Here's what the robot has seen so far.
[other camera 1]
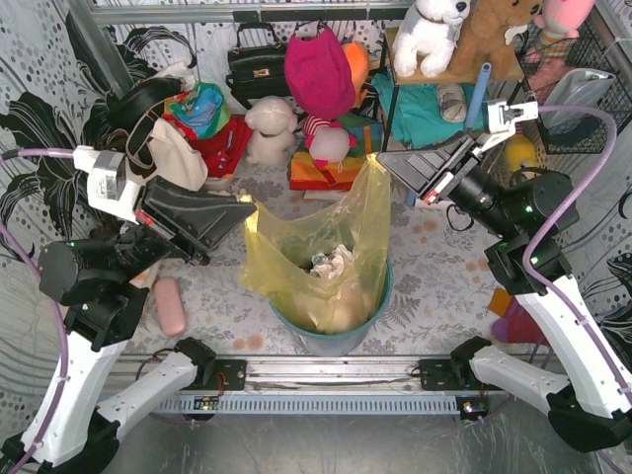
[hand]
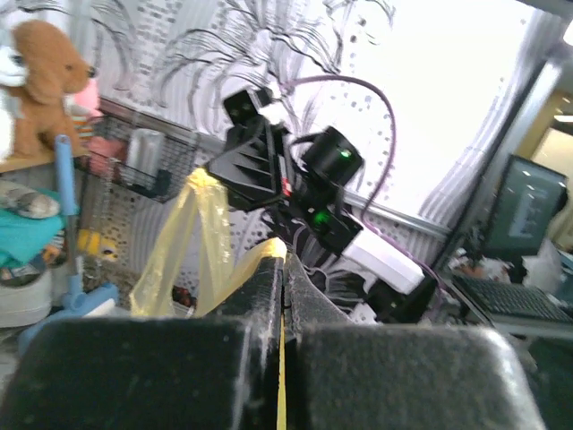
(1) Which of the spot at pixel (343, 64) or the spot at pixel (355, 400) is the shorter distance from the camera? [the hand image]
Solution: The spot at pixel (355, 400)
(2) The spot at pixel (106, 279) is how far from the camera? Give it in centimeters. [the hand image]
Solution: About 86.3 cm
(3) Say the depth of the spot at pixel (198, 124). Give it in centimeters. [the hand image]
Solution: About 88.1 cm
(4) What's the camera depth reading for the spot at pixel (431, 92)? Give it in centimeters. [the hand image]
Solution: About 75.8 cm
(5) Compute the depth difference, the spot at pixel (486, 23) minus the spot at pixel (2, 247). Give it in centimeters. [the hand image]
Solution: About 15.5 cm
